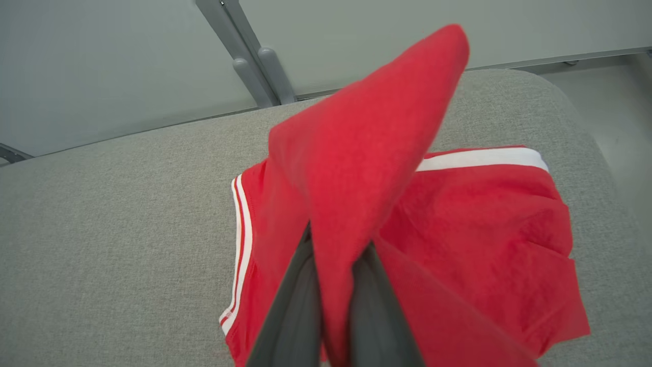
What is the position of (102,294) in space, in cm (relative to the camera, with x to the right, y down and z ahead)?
(-23.0, 11.7, 25.2)

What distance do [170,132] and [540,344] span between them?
424mm

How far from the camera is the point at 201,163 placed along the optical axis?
294 mm

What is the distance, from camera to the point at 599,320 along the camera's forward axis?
0.567 feet

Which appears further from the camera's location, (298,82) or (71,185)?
(298,82)

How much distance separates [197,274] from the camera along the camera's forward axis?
0.24 meters

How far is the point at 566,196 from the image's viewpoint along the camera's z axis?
211mm

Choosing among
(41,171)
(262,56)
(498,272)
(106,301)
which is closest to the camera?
(498,272)

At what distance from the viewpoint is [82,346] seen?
238 mm

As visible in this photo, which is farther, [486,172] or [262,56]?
[262,56]

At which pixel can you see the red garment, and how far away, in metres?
(483, 213), 0.184 metres

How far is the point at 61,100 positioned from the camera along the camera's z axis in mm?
595

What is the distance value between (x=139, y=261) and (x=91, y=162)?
18.6 centimetres

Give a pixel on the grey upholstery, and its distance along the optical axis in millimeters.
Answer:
[102, 213], 292 millimeters

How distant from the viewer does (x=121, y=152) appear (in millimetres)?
334

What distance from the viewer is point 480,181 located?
19.0cm

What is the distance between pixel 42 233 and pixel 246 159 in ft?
0.94

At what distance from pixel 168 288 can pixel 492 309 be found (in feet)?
0.90

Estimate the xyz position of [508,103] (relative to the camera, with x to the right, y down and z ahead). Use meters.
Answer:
(0.193, -0.081, 0.258)
